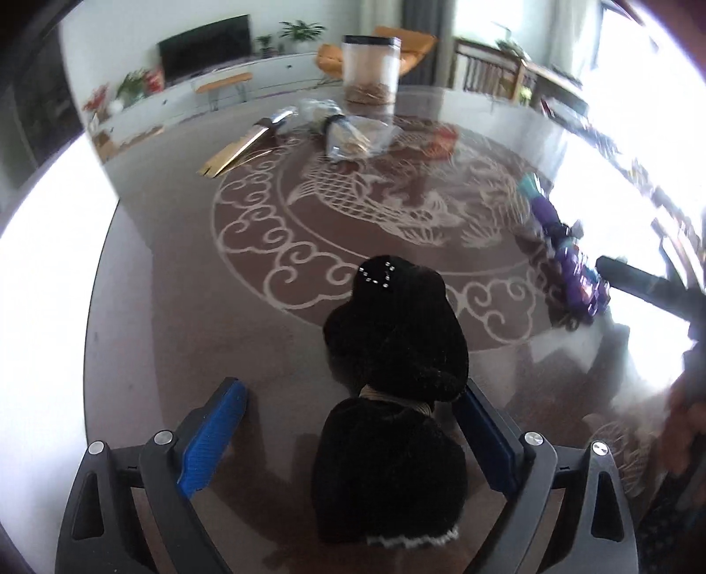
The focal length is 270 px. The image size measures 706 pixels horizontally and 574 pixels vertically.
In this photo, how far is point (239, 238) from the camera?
18.8cm

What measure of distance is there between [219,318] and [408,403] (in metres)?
0.119

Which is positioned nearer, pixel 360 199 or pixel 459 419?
pixel 459 419

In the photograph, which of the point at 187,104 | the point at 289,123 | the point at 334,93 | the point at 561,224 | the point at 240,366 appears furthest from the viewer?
the point at 187,104

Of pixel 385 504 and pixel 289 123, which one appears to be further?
pixel 289 123

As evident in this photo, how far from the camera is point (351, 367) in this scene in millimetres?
139

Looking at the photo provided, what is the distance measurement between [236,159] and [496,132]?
0.408 meters

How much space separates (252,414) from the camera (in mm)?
125

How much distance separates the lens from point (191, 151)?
287mm

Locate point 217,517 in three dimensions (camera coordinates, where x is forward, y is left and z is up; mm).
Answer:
(94, 64, -105)

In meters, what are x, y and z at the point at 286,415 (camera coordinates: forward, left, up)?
(0.125, 0.029, -0.054)

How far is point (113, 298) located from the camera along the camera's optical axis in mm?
162

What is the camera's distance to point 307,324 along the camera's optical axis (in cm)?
15.2

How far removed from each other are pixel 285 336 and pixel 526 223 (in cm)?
23.2

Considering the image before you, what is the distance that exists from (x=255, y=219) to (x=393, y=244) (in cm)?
10.9

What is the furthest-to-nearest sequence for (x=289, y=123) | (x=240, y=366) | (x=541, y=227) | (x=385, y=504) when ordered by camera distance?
(x=289, y=123)
(x=541, y=227)
(x=240, y=366)
(x=385, y=504)

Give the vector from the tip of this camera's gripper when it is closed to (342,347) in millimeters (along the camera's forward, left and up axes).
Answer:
(-10, 1, 17)

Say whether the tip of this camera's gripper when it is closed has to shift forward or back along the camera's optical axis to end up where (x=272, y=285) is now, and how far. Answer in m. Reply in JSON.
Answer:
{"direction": "forward", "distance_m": 0.036}

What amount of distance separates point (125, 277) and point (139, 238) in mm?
47

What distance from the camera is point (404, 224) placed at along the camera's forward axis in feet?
0.638

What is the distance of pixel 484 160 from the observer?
0.265 meters

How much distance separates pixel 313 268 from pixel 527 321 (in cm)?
14.8

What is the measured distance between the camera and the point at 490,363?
0.138m

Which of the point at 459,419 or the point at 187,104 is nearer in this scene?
the point at 459,419

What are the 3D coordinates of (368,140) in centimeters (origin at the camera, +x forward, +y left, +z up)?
(24.6, -2.5, 17.3)

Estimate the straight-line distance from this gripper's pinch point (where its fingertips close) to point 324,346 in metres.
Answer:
0.022

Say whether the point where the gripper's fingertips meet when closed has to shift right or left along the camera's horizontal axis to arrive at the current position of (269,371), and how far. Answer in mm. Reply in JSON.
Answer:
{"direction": "left", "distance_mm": 40}
